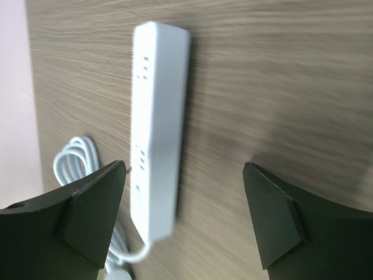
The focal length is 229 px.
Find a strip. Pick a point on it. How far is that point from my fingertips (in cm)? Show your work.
Where the fingertips would meet: pixel (183, 167), depth ≈ 14.9 cm
Strip: pixel (157, 122), depth ≈ 16.5 cm
Ahead = object depth − fingertip depth = 16.5 − 14.9 = 1.6 cm
Right of the fingertips ≈ -1.9 cm
Down from the fingertips ≈ -3.0 cm
Straight-line distance = √(ahead² + right² + down²) = √(1.6² + (-1.9)² + (-3.0)²) = 3.9 cm
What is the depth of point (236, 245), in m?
0.170
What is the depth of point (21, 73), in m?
0.485
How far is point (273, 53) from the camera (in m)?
0.130
